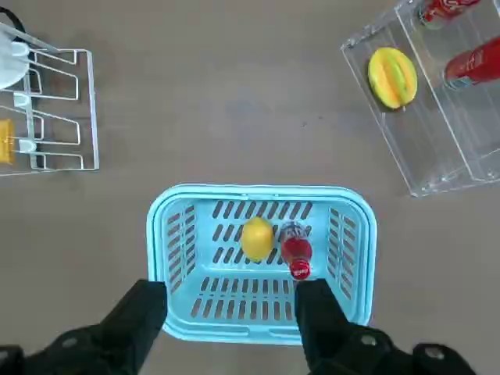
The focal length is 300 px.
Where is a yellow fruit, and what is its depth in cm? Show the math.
Pixel: (258, 238)
Edge pixels: (257, 217), (257, 261)
Apparent size = 261 − 217 = 44 px
Real size ≈ 8.1 cm
Distance from the camera = focal length × real size ÷ apparent size = 300 × 8.1 ÷ 44 = 55.2 cm
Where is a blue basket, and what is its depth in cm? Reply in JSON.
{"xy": [226, 298], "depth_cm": 52.7}
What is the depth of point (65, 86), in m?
0.586
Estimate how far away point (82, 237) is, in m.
0.627
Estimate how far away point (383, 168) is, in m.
0.575
